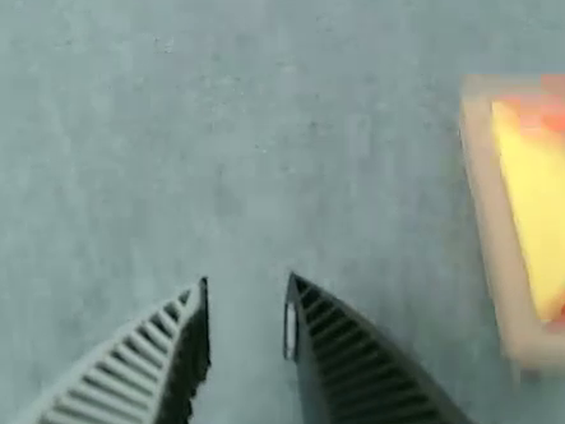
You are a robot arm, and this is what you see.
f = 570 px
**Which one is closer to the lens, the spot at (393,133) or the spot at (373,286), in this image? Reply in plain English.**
The spot at (373,286) is closer.

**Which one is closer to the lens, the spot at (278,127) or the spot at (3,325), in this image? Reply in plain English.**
The spot at (3,325) is closer.

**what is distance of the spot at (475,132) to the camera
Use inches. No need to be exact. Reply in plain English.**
9 in from the camera.

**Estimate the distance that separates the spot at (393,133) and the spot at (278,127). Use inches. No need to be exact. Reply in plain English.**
Looks like 2 in.

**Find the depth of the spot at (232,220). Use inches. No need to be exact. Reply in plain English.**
That's 9 in.

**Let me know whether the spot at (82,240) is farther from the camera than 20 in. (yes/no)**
No

